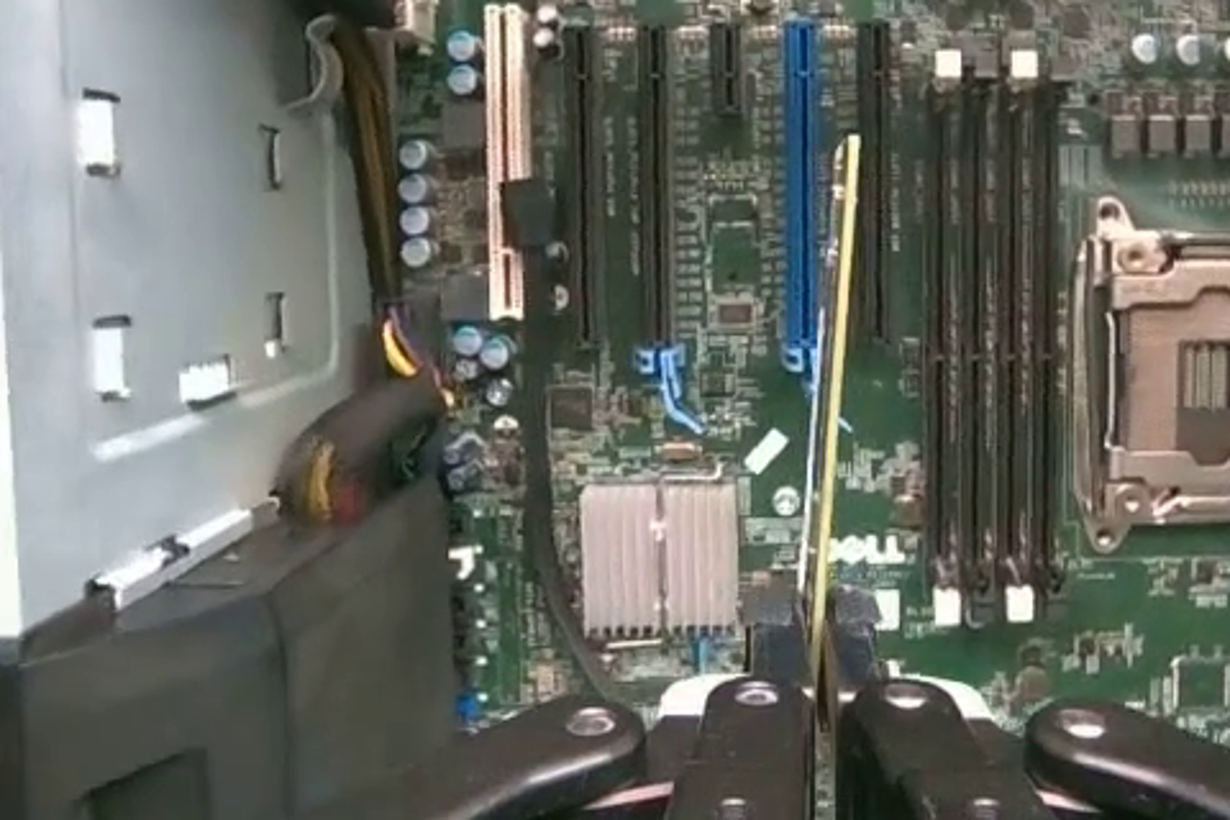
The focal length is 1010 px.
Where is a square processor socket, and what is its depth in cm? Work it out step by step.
Location: (1203, 354)
Endpoints: (1203, 233), (1206, 522)
Apparent span = √((1206 - 1203)² + (522 - 233)²) = 289 px
True span ≈ 8.3 cm
Distance from the camera = focal length · true span / apparent span = 1010 · 8.3 / 289 = 29.0 cm
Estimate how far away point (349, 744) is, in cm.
20.3
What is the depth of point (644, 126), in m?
0.281
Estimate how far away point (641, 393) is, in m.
0.292
